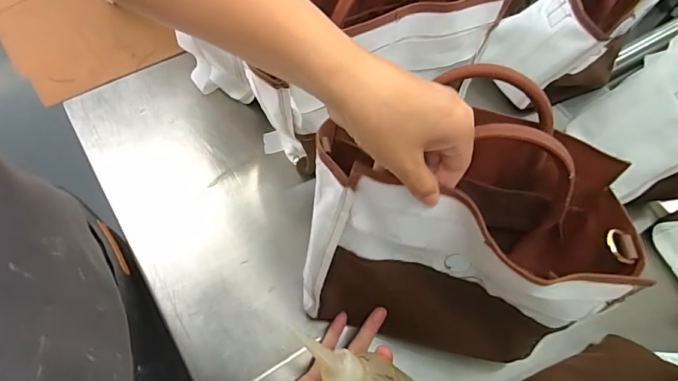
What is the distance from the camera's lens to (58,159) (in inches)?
22.72

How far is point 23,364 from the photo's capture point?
0.21 meters

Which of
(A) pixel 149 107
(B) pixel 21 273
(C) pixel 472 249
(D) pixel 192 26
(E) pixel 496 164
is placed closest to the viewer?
(B) pixel 21 273

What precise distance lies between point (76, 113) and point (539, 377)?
618mm

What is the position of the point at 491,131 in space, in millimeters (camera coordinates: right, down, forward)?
(107, -41, 312)

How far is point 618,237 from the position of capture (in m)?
0.35

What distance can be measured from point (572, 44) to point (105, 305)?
531mm

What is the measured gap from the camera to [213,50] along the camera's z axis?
48.4 centimetres

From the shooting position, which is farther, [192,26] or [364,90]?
[192,26]

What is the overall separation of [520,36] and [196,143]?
1.372ft

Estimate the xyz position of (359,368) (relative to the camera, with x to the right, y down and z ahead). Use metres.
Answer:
(0.015, 0.133, 0.321)

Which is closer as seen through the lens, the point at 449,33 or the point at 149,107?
the point at 449,33

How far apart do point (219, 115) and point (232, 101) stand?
29 mm

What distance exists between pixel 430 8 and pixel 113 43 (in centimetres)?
43.7

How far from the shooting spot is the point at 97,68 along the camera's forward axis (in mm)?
562

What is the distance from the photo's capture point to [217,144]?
0.54 m

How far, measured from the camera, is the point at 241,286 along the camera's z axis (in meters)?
0.45

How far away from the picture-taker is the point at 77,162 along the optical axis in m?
0.59

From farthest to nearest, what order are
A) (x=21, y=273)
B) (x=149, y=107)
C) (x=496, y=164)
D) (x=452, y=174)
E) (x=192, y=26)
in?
(x=149, y=107), (x=496, y=164), (x=452, y=174), (x=192, y=26), (x=21, y=273)

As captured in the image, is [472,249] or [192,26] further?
[472,249]

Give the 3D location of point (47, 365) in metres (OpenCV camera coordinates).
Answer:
(-0.157, 0.094, 0.221)

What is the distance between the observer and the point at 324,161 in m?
0.35

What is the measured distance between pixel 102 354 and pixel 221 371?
0.16 m
